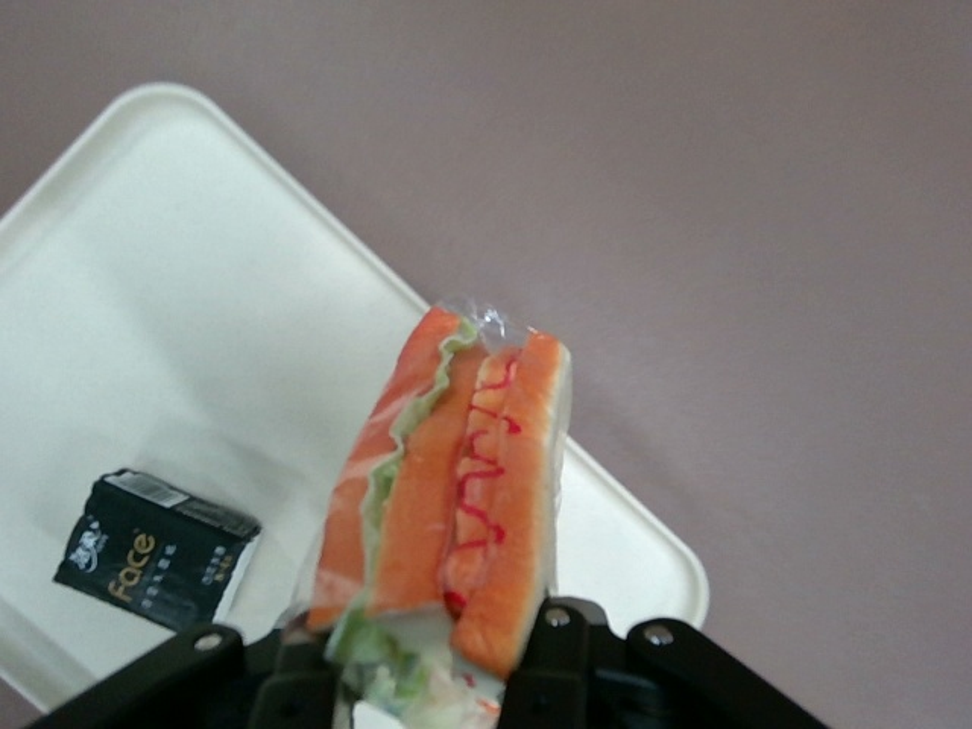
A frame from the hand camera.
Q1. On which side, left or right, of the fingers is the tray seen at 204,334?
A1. Left.

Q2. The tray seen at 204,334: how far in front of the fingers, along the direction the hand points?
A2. About 0.141 m.

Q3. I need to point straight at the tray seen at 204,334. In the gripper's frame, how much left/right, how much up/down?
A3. Left: 0.134 m, up: 0.051 m.

